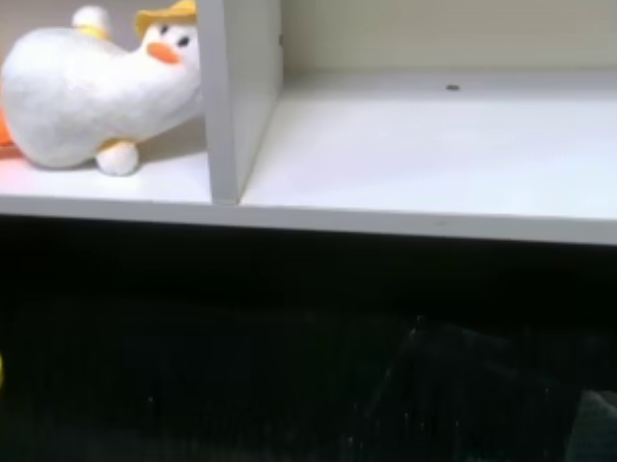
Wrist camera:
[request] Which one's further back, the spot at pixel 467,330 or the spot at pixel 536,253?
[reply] The spot at pixel 536,253.
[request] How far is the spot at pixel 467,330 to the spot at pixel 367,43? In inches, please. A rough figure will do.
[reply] 8 inches.
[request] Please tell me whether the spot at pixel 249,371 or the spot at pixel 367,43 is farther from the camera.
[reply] The spot at pixel 367,43.
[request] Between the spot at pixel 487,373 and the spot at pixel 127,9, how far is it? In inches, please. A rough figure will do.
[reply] 13 inches.
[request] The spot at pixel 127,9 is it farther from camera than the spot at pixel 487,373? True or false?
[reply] True.
